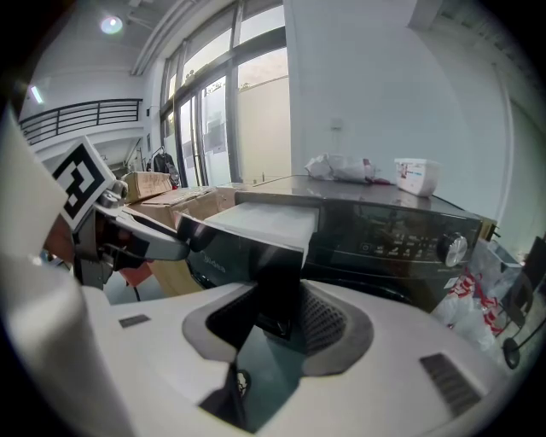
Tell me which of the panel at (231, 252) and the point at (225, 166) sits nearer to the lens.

the panel at (231, 252)

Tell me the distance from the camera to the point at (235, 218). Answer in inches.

7.2 in

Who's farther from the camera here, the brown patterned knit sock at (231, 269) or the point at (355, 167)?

no brown patterned knit sock in this image

